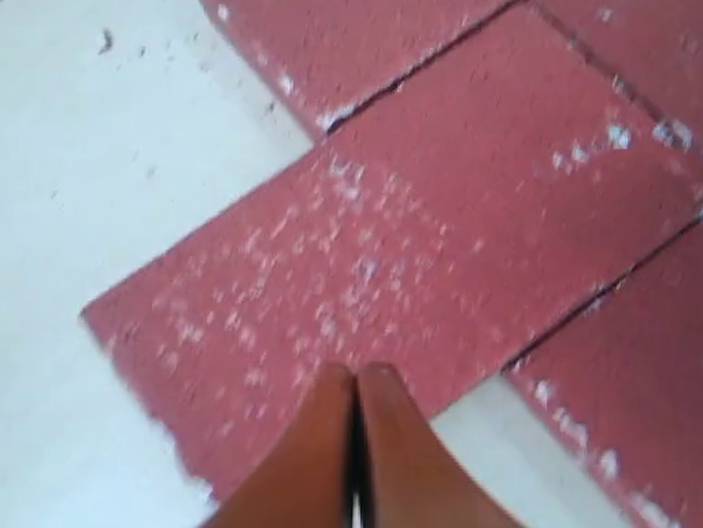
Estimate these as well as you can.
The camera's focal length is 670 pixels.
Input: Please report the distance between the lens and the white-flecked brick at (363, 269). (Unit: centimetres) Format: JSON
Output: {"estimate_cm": 26.5}
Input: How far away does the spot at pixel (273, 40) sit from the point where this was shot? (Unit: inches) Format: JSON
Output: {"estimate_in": 11.7}
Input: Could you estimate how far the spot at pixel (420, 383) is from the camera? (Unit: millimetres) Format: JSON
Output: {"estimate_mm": 252}
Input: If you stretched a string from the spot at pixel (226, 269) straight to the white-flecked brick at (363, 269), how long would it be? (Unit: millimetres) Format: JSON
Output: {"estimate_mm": 55}
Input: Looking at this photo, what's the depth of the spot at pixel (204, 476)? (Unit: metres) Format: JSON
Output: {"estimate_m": 0.251}
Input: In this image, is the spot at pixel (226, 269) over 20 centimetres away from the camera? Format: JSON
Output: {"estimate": true}
